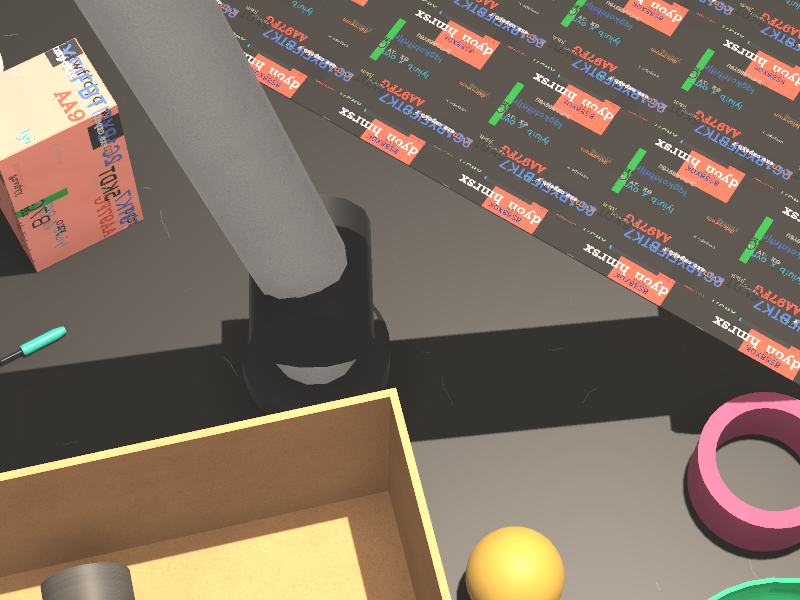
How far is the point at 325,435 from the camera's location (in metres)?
1.173

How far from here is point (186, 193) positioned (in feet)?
4.592

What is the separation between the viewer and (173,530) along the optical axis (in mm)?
1259

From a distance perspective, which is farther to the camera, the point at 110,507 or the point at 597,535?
the point at 597,535

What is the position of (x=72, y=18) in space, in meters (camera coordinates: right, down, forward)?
(-0.263, -0.226, 1.470)

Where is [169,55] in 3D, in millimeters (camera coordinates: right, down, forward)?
(-116, -123, 923)

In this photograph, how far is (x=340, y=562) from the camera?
1.267m

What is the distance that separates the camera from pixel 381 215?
4.571 ft

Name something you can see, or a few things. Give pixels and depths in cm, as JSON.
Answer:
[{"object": "ball", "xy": [515, 567], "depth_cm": 120.1}, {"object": "box", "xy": [62, 157], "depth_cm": 126.1}]

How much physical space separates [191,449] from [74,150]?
0.817ft

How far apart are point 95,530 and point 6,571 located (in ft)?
0.256

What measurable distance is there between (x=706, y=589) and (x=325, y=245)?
1.208 feet

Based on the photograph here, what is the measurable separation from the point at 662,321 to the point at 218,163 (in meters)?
0.460

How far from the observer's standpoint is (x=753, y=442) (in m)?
1.314

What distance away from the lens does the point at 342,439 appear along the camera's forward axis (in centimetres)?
118.6

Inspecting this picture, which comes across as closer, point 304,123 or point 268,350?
point 268,350

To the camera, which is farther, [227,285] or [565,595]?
[227,285]

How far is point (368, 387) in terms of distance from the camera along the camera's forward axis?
4.240 feet
